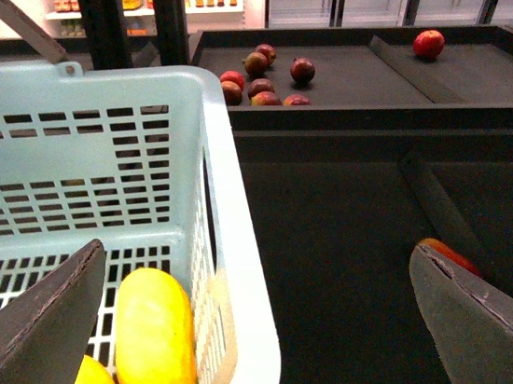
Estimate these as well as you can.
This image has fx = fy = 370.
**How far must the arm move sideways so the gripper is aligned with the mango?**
2.3 inches left

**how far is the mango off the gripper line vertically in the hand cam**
6.2 inches down

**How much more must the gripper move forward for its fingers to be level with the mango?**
approx. 3.7 inches

